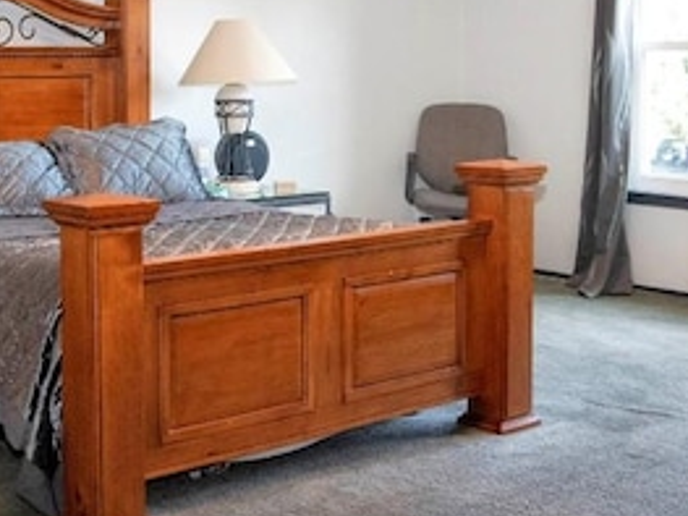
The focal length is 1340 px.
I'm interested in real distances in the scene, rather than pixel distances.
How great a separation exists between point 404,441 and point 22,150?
76.2 inches

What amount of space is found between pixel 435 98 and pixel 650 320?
2046 mm

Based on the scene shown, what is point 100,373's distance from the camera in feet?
11.1

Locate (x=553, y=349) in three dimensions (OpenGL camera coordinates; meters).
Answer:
(0.87, -0.38, -5.66)

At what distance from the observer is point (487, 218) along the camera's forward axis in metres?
4.40

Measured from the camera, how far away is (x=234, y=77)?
586cm

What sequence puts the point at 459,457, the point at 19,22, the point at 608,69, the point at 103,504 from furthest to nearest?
the point at 608,69 > the point at 19,22 > the point at 459,457 > the point at 103,504

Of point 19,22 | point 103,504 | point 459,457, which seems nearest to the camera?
point 103,504

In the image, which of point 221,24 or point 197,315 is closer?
point 197,315

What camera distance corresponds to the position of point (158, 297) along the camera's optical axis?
3.57 m

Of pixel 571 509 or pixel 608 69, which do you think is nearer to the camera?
pixel 571 509

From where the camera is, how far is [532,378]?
15.6 ft

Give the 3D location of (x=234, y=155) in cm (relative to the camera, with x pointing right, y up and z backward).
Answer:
(-50, 47, -612)

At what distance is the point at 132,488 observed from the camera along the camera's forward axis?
11.5 feet

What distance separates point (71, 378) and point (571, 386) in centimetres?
224

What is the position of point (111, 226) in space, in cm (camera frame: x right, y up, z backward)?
(-58, 8, -332)

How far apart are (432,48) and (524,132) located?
2.34ft

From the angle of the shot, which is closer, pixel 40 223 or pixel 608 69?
pixel 40 223

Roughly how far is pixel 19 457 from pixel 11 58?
91.3 inches

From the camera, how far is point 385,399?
4.20 m

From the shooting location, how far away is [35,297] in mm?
3725

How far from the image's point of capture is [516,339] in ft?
14.5

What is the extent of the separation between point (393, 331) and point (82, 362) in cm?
115
